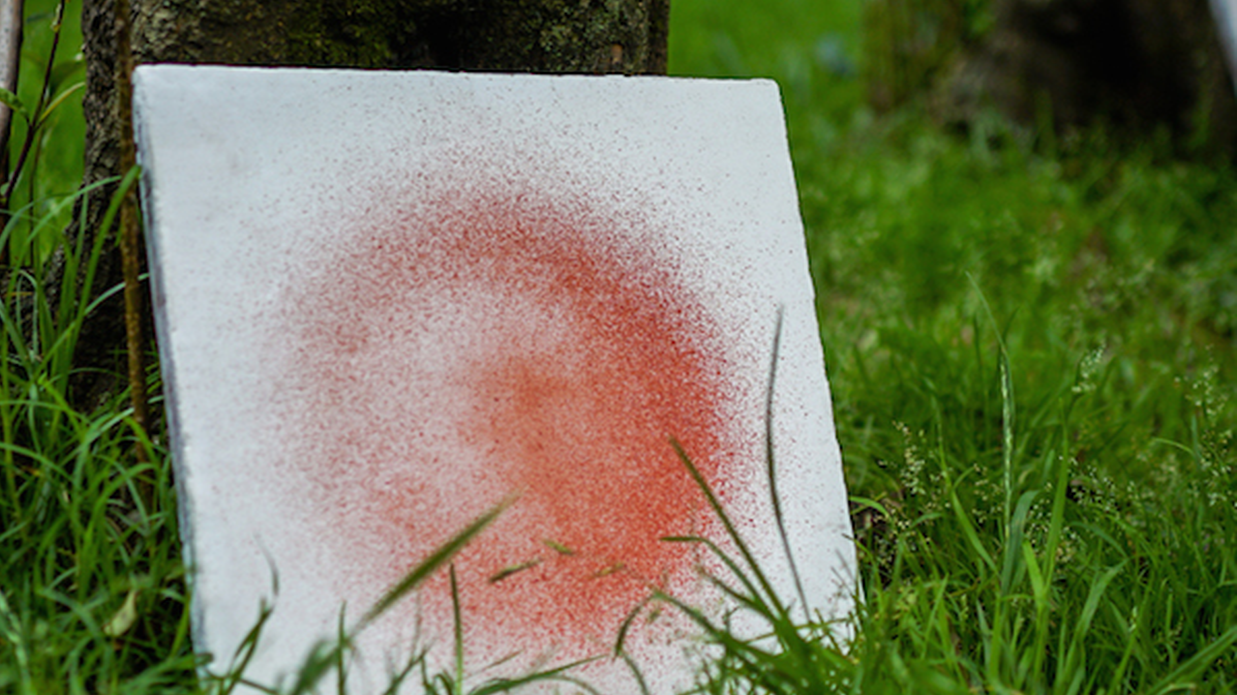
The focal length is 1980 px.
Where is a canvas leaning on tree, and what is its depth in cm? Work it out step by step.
Position in the image: (485, 377)
Opposite edges: (143, 160), (845, 594)
Size in the image = √((845 − 143)² + (594 − 160)²) = 825 px
True size ≈ 46.0 cm
Depth = focal length × true size / size in the image = 1980 × 46.0 / 825 = 110.4 cm
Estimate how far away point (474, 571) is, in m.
1.069
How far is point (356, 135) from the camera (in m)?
1.129
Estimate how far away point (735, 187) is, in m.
1.222
